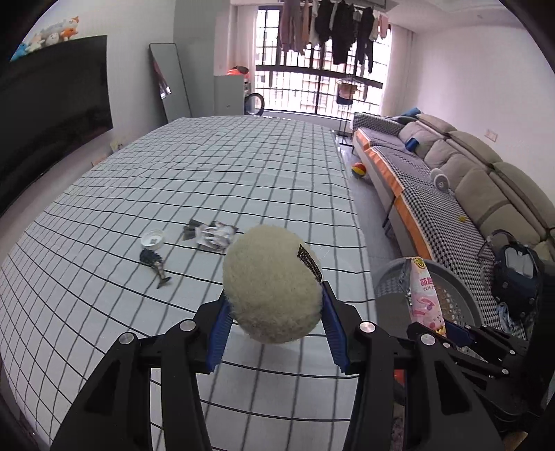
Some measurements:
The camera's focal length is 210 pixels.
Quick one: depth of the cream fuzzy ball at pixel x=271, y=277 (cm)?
9.4
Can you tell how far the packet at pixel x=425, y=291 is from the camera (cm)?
16.3
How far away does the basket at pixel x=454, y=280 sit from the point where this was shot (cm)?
29.5
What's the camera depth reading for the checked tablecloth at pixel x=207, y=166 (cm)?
49.2
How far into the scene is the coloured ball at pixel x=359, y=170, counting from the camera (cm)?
211.0
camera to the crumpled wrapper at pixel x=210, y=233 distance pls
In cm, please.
28.2
